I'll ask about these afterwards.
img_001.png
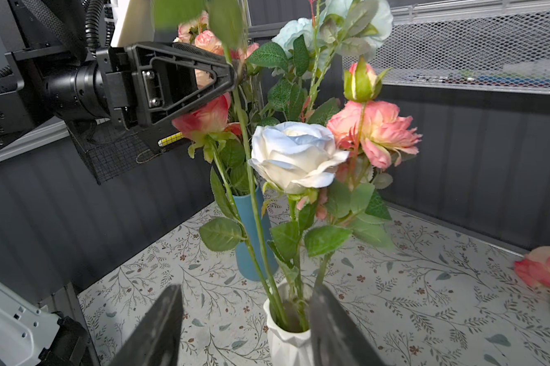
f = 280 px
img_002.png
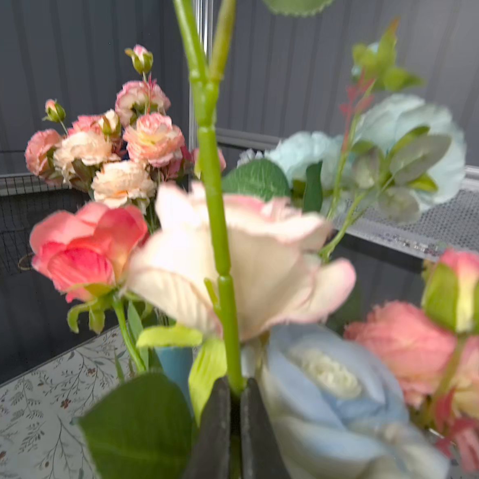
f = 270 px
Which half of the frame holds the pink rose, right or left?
left
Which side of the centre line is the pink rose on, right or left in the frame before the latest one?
right
